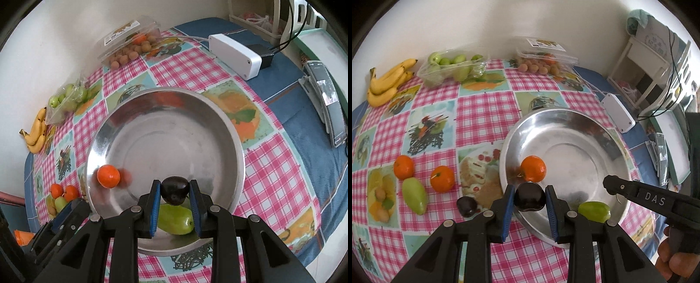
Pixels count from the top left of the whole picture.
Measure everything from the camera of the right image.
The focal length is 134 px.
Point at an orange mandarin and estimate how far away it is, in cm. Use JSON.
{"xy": [533, 168], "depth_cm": 16.7}
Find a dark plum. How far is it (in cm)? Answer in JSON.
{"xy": [529, 199], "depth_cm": 10.6}
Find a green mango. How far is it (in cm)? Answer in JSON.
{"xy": [594, 211], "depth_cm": 15.5}
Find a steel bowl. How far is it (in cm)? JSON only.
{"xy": [569, 121], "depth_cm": 24.2}
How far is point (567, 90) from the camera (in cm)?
31.4
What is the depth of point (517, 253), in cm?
13.8
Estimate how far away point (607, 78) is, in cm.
49.2
